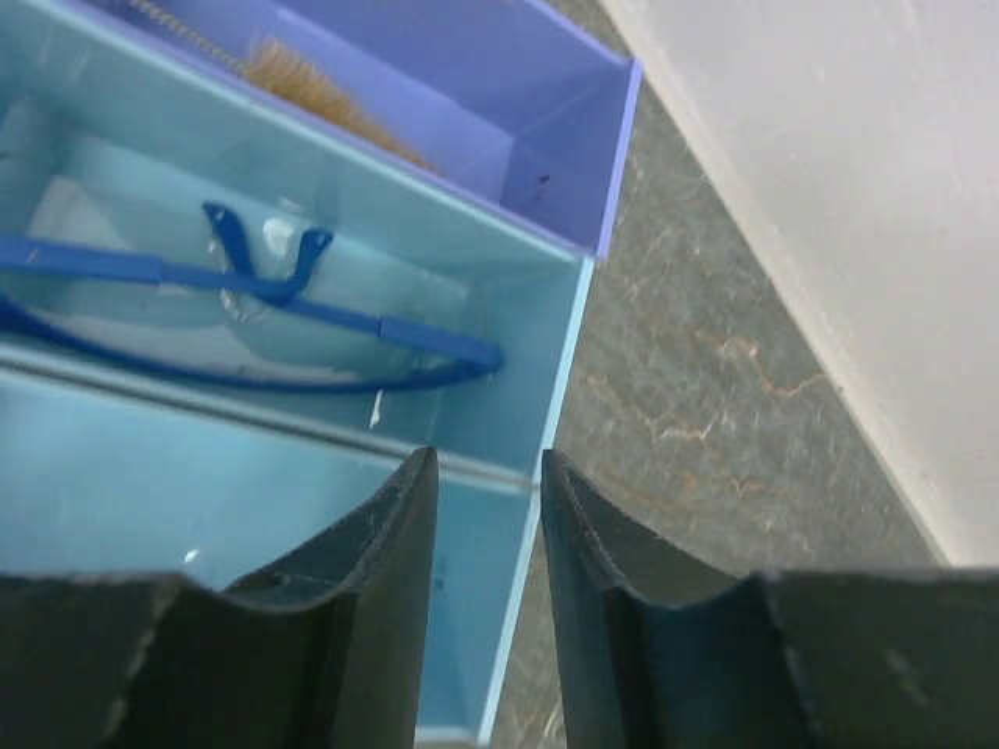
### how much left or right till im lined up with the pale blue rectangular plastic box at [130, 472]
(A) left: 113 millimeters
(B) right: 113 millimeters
A

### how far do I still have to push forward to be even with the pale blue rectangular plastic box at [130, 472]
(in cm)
2.1 centimeters

